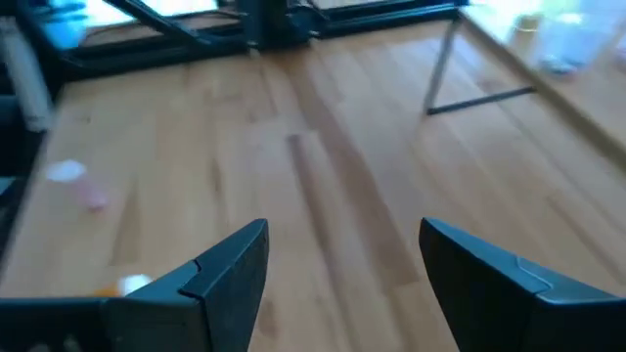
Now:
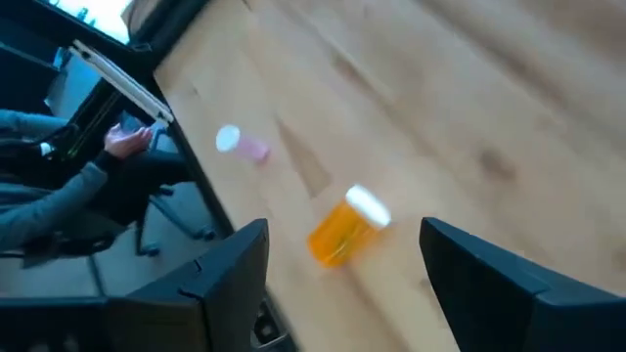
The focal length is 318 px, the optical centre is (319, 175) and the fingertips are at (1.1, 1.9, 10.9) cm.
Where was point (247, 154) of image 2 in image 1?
[83, 195]
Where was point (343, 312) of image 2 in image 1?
out of view
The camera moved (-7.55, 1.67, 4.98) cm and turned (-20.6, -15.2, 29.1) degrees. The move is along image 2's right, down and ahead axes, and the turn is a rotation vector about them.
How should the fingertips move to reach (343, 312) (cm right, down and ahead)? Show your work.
In image 1: out of view, so can't triangulate
Estimated depth ≈ 30.1 cm
Right of the camera = (x - centre x) · depth / focal length = (343 - 319) · 30.1 / 318 = 2.3 cm
Down from the camera = (y - centre y) · depth / focal length = (312 - 175) · 30.1 / 318 = 13.0 cm
From the fingertips = (right, down, depth) - fingertips = (2.3, 13.0, 30.1) - (1.1, 1.9, 10.9) = (1.2, 11.1, 19.2) cm
If I closed now, would that point be between the fingertips? no
